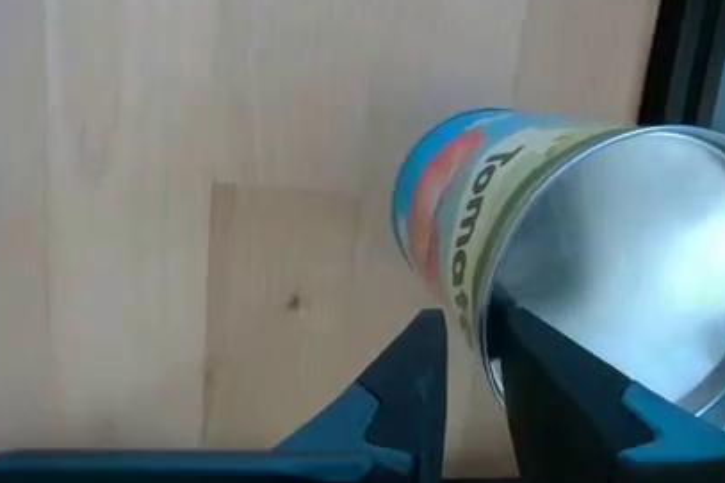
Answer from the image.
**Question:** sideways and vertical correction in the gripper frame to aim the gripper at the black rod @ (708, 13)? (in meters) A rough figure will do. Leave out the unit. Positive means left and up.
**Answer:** [-0.08, 0.06]

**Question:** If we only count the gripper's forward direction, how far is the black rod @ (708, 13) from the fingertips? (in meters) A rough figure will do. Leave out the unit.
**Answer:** 0.10

